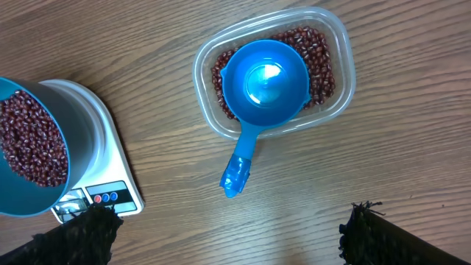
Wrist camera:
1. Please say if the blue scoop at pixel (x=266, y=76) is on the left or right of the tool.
Right
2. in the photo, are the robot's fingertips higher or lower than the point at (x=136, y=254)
Higher
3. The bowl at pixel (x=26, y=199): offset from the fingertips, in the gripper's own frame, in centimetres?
Left by 26.7 cm; down by 13.5 cm; forward by 16.7 cm
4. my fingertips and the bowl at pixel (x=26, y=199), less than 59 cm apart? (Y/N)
Y
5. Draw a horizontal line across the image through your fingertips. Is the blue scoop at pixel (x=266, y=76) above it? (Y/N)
Y
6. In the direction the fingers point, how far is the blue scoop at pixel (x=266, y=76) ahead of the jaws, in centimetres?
19.1 cm
